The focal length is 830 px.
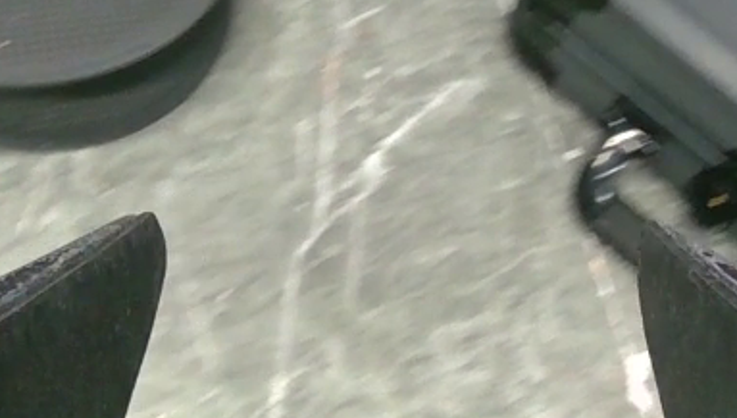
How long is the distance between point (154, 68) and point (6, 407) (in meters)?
0.359

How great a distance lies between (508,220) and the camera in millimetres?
461

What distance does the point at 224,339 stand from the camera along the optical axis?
0.409m

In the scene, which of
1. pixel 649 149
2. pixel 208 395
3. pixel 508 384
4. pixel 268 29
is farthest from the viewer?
pixel 268 29

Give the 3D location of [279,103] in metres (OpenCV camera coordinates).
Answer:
(-0.048, -0.060, 0.466)

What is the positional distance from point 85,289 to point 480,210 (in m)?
0.355

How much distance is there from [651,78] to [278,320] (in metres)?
0.233

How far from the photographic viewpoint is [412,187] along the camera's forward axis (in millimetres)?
459

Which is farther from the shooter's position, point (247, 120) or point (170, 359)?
point (247, 120)

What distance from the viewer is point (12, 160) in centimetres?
42.5

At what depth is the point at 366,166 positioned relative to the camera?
0.460 metres

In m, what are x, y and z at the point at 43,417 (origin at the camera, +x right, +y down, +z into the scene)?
(-0.041, 0.026, 0.111)

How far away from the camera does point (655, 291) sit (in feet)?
0.449

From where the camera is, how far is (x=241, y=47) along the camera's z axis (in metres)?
0.476

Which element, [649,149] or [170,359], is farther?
[649,149]

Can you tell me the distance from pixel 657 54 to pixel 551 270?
0.423 ft

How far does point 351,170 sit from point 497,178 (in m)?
0.084

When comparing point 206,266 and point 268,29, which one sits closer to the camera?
point 206,266

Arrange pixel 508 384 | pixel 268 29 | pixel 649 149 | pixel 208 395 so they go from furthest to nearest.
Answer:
1. pixel 268 29
2. pixel 649 149
3. pixel 508 384
4. pixel 208 395

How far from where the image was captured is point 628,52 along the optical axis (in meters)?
0.434

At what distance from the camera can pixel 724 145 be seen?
42.9 cm

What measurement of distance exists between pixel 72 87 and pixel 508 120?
24.1cm

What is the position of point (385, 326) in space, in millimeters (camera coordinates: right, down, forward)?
(10, 58, 424)
